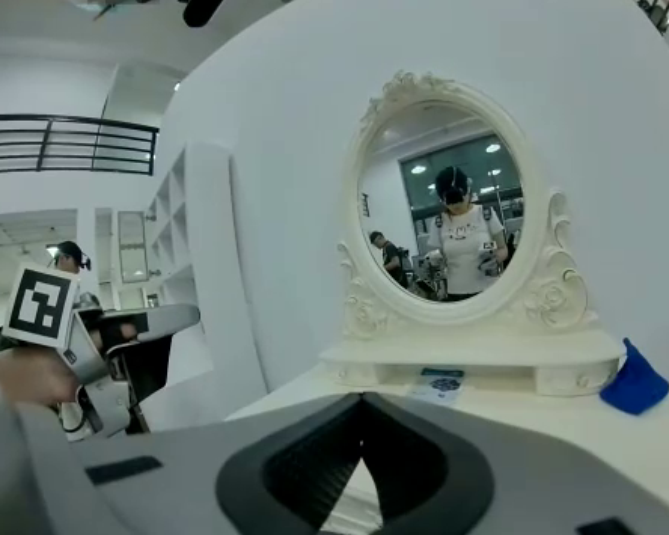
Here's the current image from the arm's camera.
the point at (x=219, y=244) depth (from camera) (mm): 1113
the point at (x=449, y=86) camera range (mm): 464
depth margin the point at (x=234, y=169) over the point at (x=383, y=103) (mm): 622
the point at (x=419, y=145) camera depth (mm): 576
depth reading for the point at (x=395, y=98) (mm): 558
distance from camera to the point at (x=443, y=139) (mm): 533
